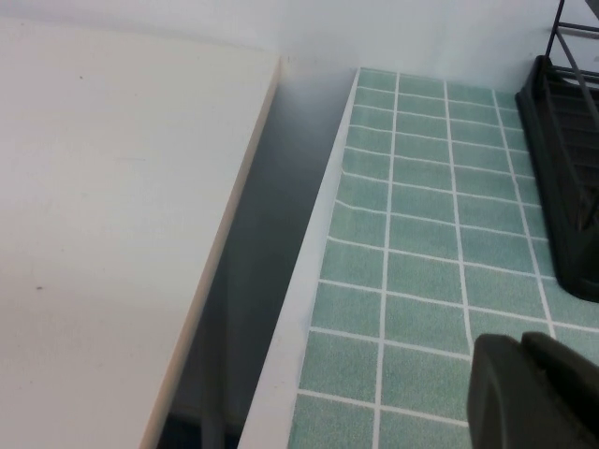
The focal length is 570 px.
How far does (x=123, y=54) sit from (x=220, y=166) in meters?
0.23

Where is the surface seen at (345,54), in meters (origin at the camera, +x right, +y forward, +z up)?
(0.047, 0.606, 0.186)

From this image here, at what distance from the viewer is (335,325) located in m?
0.32

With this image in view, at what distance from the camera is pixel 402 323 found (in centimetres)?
32.3

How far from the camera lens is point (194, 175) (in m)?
0.43

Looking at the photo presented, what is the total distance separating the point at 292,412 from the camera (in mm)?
271

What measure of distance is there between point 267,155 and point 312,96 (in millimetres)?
97

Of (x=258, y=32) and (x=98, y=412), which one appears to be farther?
(x=258, y=32)

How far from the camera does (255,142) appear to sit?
1.635ft

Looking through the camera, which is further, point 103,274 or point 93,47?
point 93,47

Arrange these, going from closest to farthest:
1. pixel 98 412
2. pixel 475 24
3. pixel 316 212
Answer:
pixel 98 412
pixel 316 212
pixel 475 24

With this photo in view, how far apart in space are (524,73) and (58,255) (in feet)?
1.56

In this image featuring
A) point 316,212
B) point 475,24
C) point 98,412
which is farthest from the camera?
point 475,24

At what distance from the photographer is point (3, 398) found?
0.27 meters

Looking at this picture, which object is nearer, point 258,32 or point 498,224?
point 498,224

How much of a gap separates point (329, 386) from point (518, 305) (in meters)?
0.14

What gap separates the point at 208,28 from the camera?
2.030ft

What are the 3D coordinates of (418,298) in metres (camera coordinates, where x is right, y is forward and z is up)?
(0.070, 0.340, -0.041)

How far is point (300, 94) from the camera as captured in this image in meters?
0.64

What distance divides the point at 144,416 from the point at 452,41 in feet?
1.56

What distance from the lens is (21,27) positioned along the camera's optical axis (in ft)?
2.00

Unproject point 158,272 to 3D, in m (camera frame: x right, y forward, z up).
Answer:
(-0.085, 0.340, -0.026)
